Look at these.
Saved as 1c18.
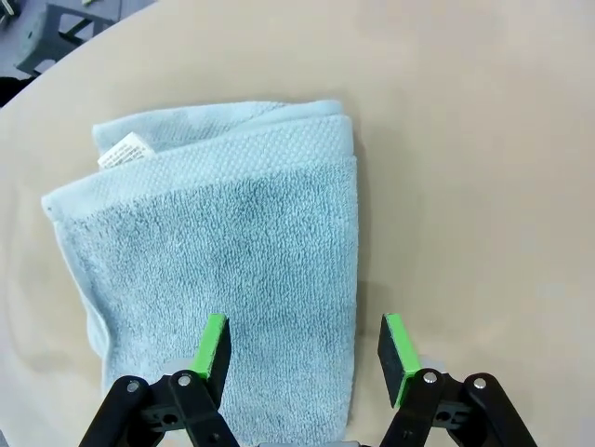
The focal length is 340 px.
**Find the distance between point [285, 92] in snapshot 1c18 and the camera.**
6.5 inches

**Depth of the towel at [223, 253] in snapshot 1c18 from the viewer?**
5.7 inches

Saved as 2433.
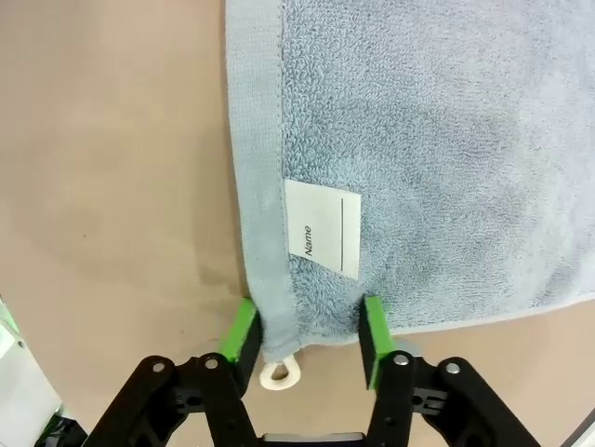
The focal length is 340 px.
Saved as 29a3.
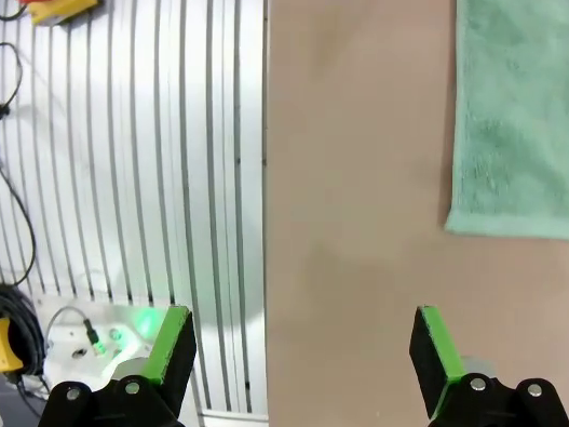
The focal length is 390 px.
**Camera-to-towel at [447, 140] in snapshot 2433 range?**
4.8 inches

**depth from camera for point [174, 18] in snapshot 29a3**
14.9 inches

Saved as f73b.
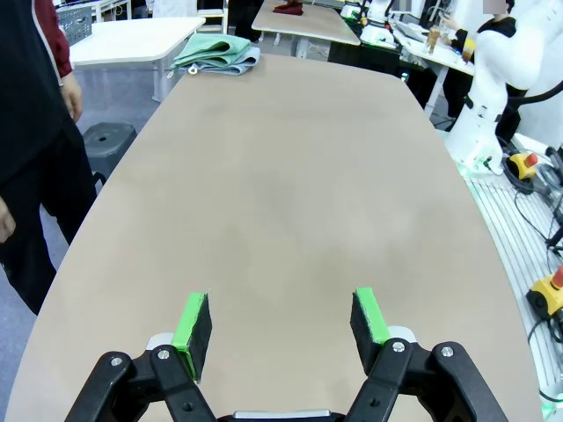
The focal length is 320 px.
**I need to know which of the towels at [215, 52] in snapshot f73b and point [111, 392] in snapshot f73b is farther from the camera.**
The towels at [215, 52] in snapshot f73b

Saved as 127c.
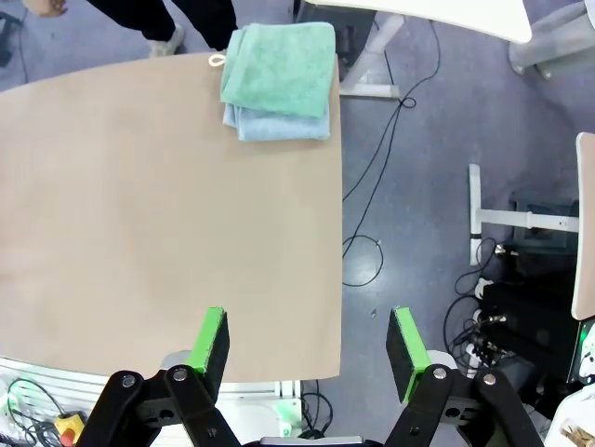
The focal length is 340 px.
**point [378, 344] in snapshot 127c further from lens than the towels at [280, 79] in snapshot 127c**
Yes

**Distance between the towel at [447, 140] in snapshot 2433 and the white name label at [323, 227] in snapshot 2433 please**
2.4 inches

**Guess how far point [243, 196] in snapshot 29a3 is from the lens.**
16.9 inches

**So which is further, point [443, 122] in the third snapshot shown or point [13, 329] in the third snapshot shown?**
Point [13, 329] in the third snapshot shown

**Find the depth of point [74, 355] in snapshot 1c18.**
9.5 inches

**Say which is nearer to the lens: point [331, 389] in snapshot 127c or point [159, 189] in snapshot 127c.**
Point [159, 189] in snapshot 127c

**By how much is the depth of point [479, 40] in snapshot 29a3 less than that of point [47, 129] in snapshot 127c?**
10.7 inches

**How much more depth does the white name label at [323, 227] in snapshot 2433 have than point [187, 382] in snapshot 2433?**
1.4 inches

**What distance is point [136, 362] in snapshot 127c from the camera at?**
21.9 inches

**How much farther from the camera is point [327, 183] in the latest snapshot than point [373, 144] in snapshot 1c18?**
16.2 inches

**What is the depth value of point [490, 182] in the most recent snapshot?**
60.6 inches

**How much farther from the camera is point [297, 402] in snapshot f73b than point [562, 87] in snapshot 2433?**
5.8 inches

